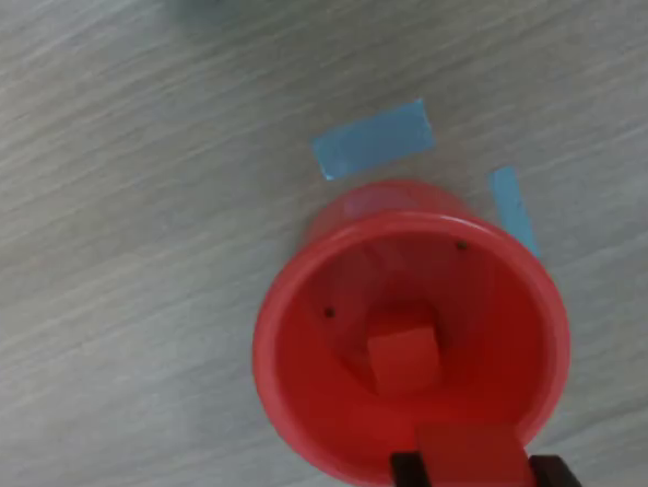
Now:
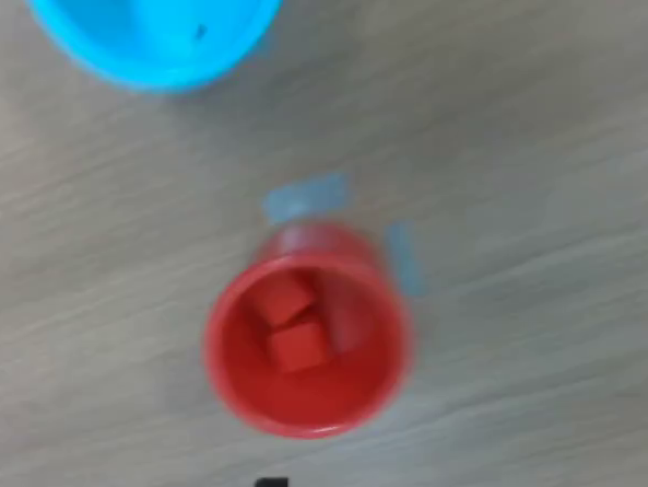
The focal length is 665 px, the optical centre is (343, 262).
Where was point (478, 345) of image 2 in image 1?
[617, 335]
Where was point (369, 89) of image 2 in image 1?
out of view
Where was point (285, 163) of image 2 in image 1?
[344, 91]
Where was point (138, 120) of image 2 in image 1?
[133, 42]
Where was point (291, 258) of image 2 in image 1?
[376, 214]
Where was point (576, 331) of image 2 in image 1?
out of view
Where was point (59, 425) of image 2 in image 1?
[58, 471]
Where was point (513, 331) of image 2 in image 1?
out of view
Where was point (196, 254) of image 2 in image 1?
[225, 231]
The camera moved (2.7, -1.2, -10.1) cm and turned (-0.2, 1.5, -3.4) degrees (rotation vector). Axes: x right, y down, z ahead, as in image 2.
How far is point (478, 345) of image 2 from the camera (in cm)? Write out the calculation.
Same point in image 1: (617, 335)
Lens distortion: small
With the camera's turn undone = (617, 335) rotated by (0.2, -1.5, 3.4) degrees = (592, 347)
Parallax in x = 592 - 478 = 114 px
Pixels from centre = 592 - 343 = 249 px
Depth = (focal length * move right - pixels from centre * move ahead) / parallax = (665 * 2.7 - 249 * (-10.1)) / 114 = (1795.5 - (-2514.9)) / 114 = 4310.4 / 114 = 37.8 cm
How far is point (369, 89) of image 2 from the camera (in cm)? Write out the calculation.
Same point in image 1: out of view, so can't triangulate
Estimated depth ~ 32.8 cm
